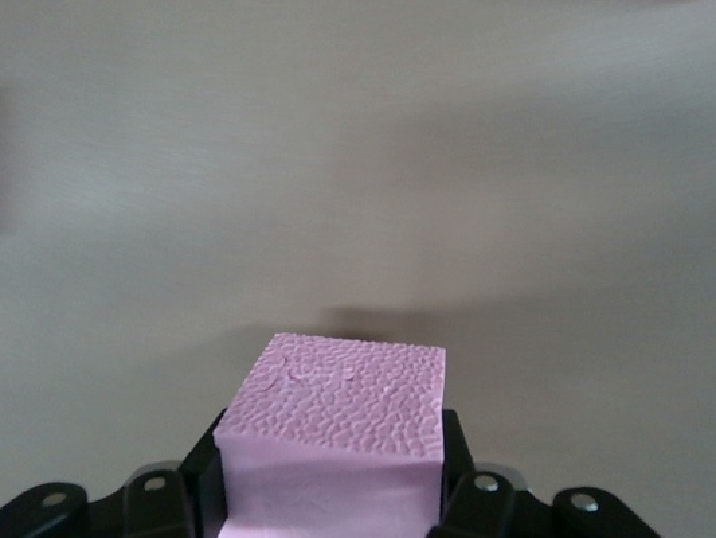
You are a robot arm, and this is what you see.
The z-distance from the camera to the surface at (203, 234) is 8.3 in.
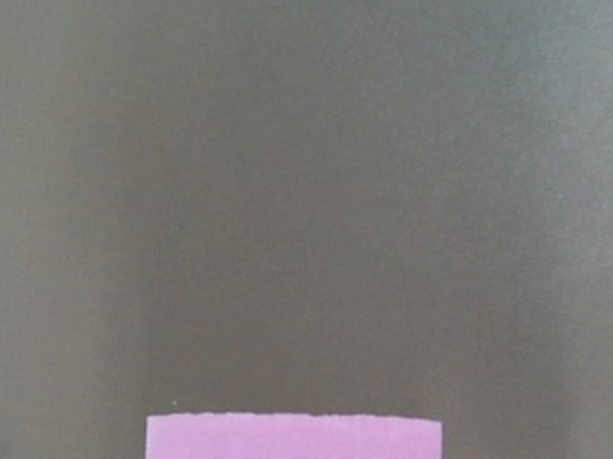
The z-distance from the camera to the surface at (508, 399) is 9.0 in.
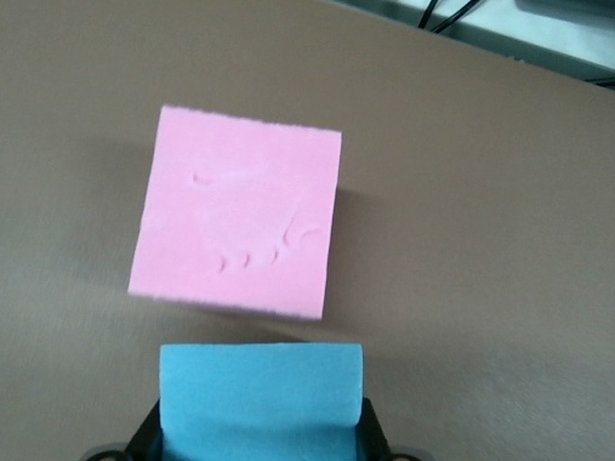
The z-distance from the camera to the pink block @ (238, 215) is 6.0 in.
